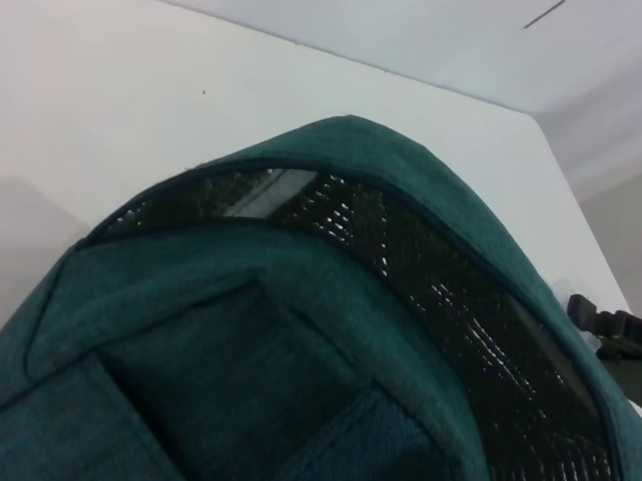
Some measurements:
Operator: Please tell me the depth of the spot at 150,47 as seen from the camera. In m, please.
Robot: Depth: 0.408 meters.
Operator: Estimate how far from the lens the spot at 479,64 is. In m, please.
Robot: Somewhere near 0.699 meters.
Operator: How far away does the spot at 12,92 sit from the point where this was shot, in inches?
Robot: The depth is 12.6 inches.
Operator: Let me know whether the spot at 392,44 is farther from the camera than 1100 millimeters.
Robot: nope
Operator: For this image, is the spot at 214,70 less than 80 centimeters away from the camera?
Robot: yep
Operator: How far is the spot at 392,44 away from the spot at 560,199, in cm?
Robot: Estimated: 37.6 centimeters.
